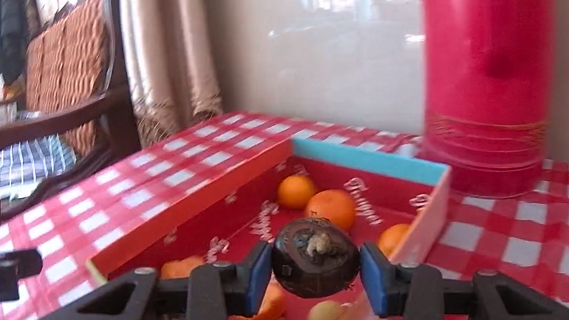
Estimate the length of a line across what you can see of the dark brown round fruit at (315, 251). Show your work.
Real size: about 2.9 cm
Endpoints: (315, 217), (315, 298)
Apparent size = 298 - 217 = 81 px
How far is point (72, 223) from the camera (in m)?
0.346
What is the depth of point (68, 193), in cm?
41.6
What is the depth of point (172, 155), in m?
0.500
